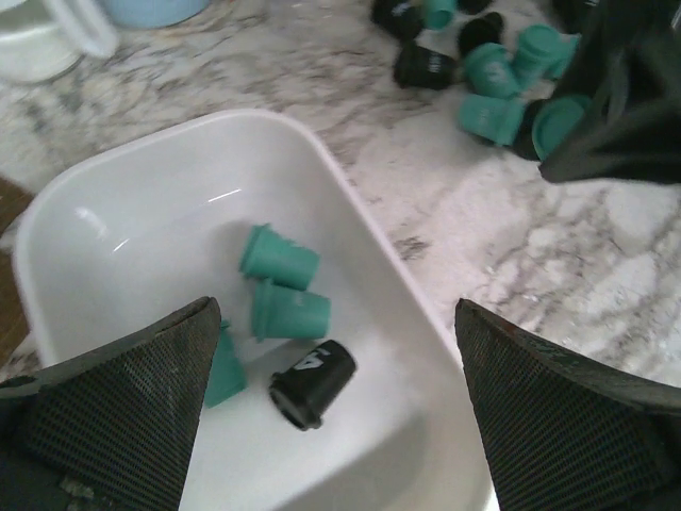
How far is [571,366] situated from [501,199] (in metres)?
0.24

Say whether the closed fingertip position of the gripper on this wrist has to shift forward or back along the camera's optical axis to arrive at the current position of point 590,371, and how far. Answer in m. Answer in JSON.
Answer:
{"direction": "back", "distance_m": 0.066}

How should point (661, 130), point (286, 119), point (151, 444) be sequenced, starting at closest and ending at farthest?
point (151, 444) < point (661, 130) < point (286, 119)

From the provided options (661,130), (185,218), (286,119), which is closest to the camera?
(661,130)

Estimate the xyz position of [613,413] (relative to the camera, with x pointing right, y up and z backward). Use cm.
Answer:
(4.2, -2.4, -6.3)

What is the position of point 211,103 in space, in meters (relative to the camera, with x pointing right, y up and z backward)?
(-0.099, 0.118, -0.319)

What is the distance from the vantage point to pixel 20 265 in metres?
0.19

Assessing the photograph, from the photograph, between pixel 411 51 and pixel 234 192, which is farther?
pixel 411 51

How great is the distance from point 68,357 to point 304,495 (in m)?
0.14

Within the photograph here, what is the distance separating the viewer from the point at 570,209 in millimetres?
306

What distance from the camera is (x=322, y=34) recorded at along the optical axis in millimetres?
356

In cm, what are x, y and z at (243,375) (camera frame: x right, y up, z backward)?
(-5.2, -6.3, -22.3)

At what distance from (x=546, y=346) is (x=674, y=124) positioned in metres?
0.12

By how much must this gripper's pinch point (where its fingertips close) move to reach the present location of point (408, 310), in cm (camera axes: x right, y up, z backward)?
(4.1, -0.9, -6.1)

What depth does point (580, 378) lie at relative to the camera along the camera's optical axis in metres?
0.08

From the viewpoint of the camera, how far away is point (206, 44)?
0.34 metres

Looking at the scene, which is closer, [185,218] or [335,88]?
[185,218]

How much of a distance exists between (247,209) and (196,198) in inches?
1.31

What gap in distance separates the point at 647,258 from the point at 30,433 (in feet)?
1.16

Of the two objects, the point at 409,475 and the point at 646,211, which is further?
the point at 646,211

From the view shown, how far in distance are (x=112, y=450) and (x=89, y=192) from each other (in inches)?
7.23

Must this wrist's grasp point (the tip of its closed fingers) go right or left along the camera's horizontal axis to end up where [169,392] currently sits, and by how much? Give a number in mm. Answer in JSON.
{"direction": "left", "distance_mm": 38}

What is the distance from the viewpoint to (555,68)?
0.34 m

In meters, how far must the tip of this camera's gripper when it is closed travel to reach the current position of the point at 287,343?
0.11

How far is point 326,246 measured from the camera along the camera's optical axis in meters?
0.28

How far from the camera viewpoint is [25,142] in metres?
0.29

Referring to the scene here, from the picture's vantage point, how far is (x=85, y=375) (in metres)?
0.08
